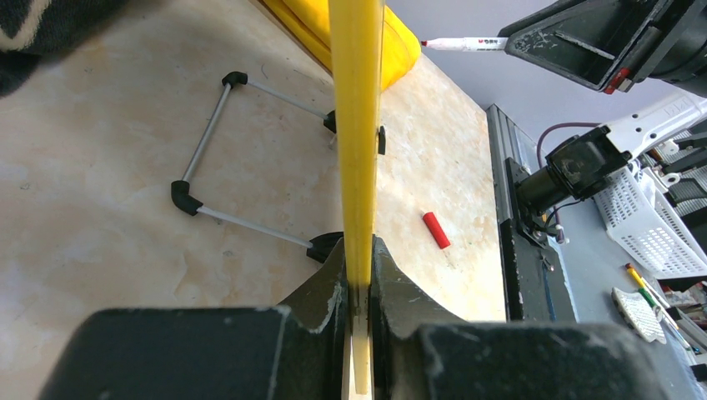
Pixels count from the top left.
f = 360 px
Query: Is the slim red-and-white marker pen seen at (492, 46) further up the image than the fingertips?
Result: yes
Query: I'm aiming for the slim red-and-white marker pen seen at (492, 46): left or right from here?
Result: right
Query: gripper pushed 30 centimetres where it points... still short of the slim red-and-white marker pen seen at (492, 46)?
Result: no
